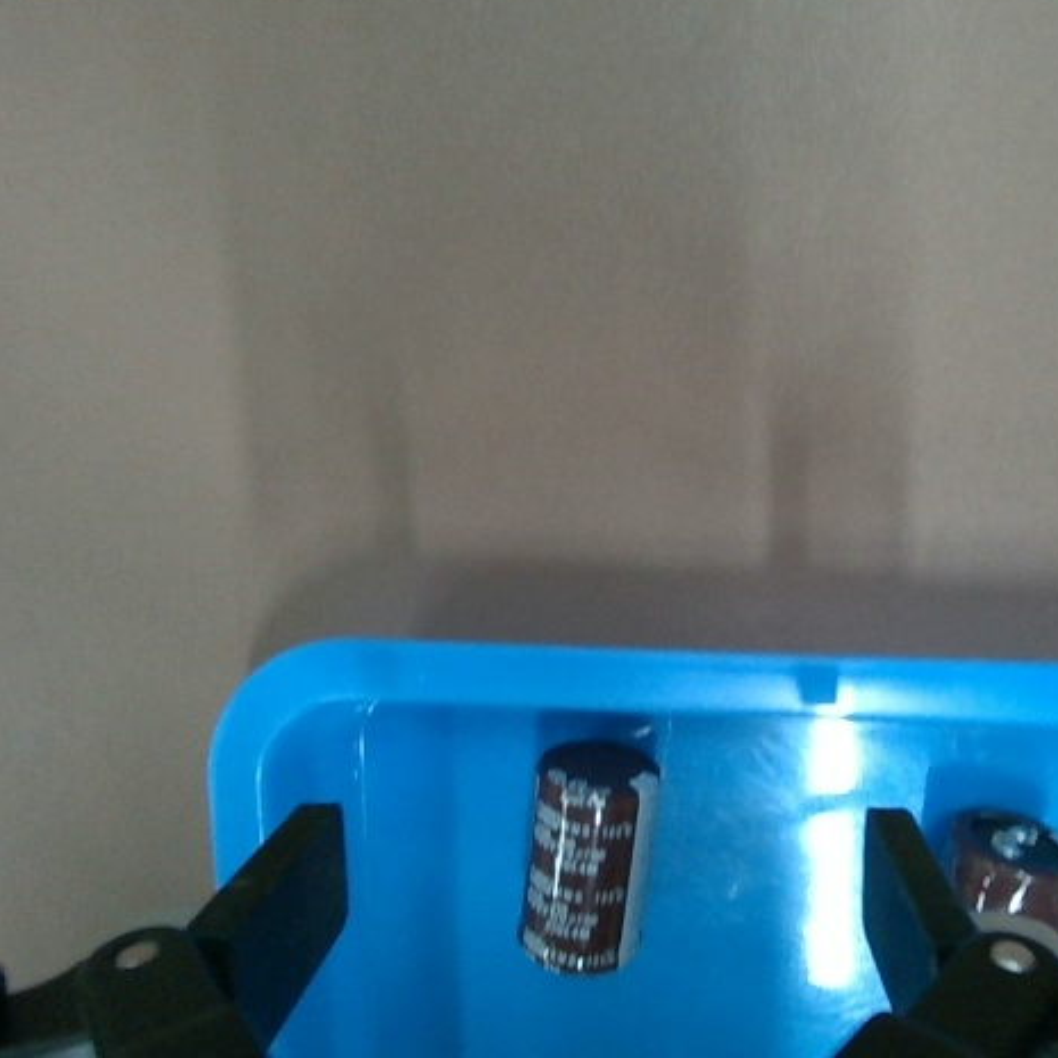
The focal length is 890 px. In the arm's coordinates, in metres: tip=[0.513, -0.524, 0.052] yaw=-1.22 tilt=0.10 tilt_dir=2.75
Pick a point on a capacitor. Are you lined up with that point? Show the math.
Capacitor: at (594, 813)
Going straight down, the gripper lands at: (624, 774)
Gap right in the picture: about -0.007 m
Gap up in the picture: about -0.006 m
Picture right, in the arm's axes = (cos(yaw), sin(yaw)) = (cos(-1.22), sin(-1.22)) = (0.344, -0.939)
Picture up, in the arm's axes = (-sin(yaw), cos(yaw)) = (0.939, 0.344)
Move = gap right * picture right + gap up * picture up = -0.007 * (0.344, -0.939) + (-0.006) * (0.939, 0.344) = (-0.008, 0.005) m
Goal = tip + move = (0.513, -0.524) + (-0.008, 0.005) = (0.505, -0.519) m
Distance to move = sqrt((-0.008)^2 + 0.005^2) = 0.009 m
Lined up (within 0.02 m)? 0.009 < 0.02, so yes
